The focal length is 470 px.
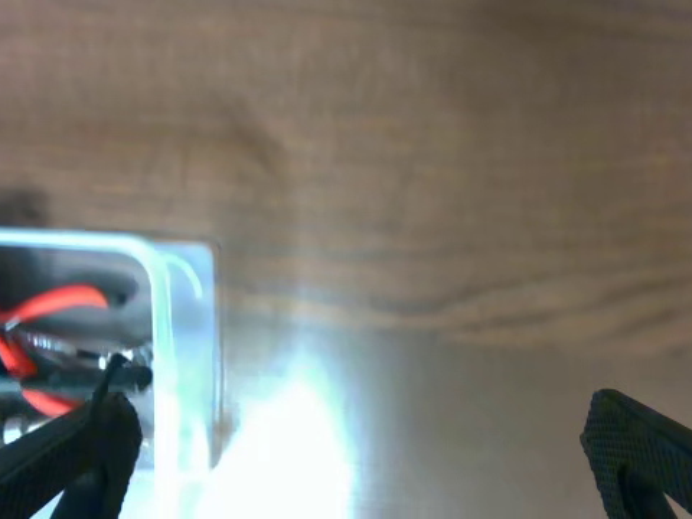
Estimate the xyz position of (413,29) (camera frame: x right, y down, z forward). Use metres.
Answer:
(0.041, -0.140, 0.282)

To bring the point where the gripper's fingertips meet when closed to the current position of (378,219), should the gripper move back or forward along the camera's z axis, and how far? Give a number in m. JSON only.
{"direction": "forward", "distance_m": 0.200}

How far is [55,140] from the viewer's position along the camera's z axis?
30.6 cm

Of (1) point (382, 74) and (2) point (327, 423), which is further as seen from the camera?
(2) point (327, 423)

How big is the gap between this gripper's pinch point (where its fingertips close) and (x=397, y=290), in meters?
0.207

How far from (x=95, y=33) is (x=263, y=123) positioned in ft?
0.397

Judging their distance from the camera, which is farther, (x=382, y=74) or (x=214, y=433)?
(x=214, y=433)

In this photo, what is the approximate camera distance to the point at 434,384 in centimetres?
30.3

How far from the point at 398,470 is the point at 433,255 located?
14.5 centimetres

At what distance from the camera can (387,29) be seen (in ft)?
0.930

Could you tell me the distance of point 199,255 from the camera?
0.303 metres

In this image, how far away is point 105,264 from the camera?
1.009 feet

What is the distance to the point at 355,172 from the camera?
0.963 feet

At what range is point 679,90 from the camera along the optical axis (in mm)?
273

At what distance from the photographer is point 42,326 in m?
0.312

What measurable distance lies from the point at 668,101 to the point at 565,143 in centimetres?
6.5

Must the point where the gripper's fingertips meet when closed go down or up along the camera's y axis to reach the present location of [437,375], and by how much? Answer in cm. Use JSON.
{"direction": "down", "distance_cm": 4.1}

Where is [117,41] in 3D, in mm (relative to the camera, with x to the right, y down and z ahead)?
(-144, -138, 297)

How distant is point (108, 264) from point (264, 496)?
18.7cm

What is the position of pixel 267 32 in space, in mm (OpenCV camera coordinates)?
(-48, -141, 289)

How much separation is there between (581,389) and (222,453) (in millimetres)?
241

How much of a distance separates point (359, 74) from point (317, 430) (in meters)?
0.231

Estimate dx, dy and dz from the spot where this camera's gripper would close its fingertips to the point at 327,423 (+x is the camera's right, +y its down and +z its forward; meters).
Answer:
(-0.014, 0.074, 0.216)

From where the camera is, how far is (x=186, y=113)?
0.298 metres
